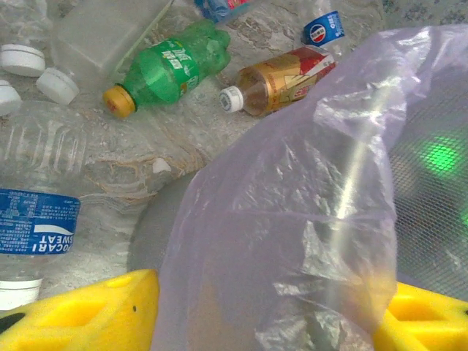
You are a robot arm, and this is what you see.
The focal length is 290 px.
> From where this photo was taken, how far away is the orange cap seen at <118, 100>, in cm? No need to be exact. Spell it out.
twenty-seven centimetres
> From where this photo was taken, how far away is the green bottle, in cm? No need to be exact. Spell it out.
twenty-nine centimetres
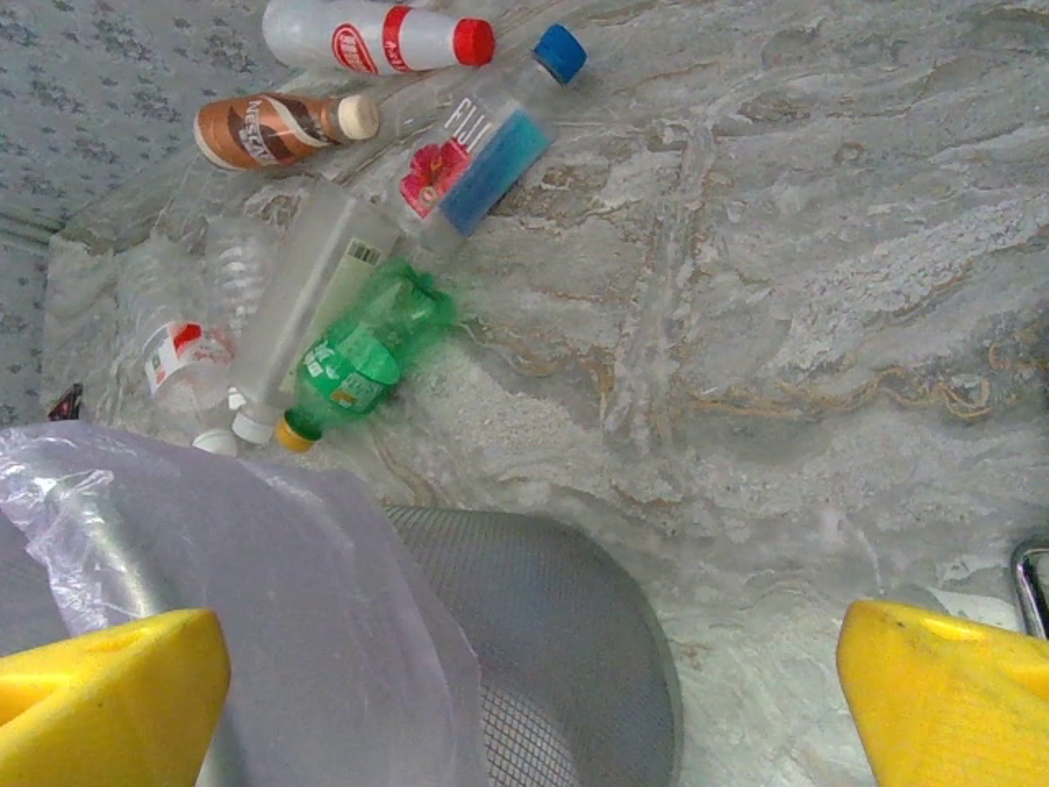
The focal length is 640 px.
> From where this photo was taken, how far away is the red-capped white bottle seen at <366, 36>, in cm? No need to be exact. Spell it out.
forty-eight centimetres
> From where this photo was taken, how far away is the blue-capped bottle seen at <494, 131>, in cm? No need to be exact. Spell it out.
forty centimetres
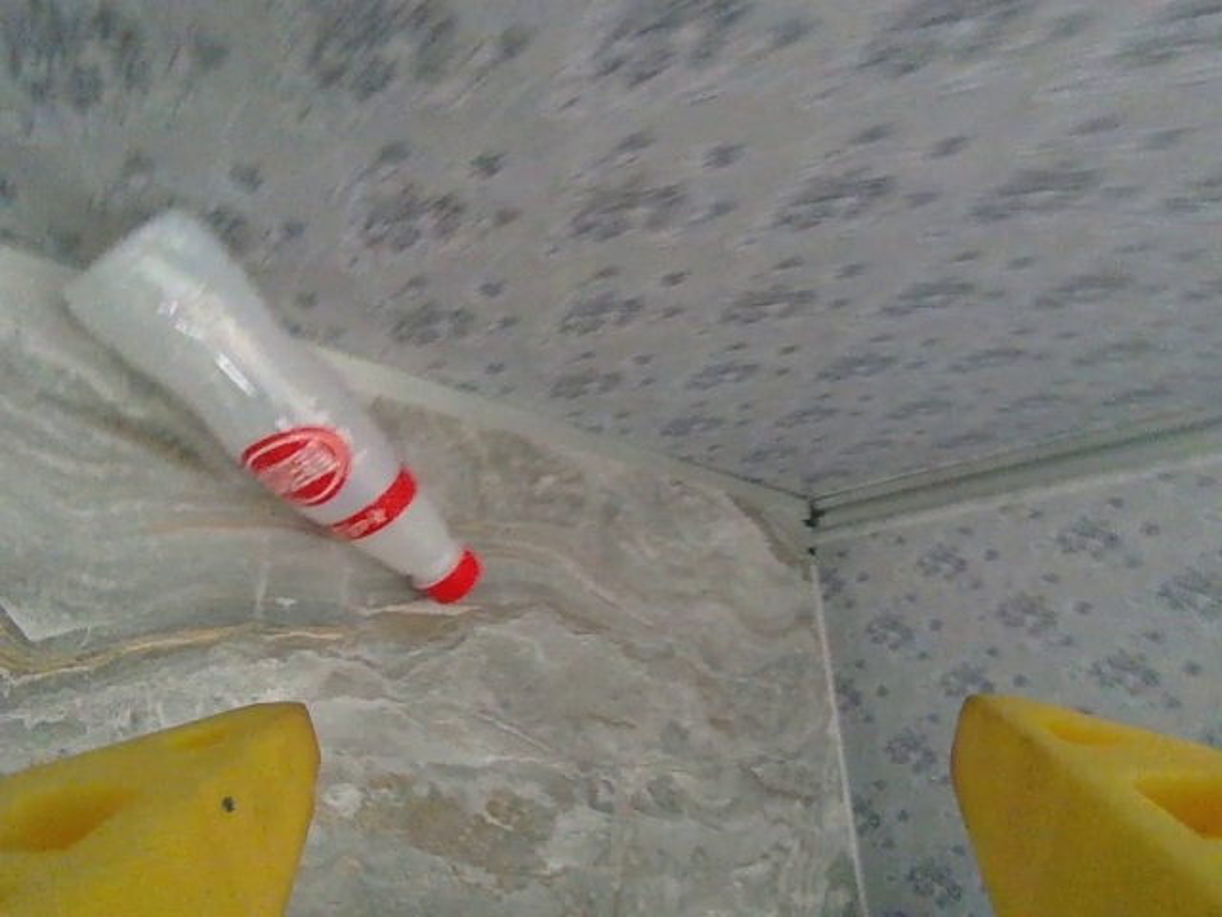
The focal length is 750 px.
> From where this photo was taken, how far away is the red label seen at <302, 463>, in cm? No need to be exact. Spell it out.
thirty centimetres
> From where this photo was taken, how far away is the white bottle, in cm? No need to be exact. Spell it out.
twenty-six centimetres
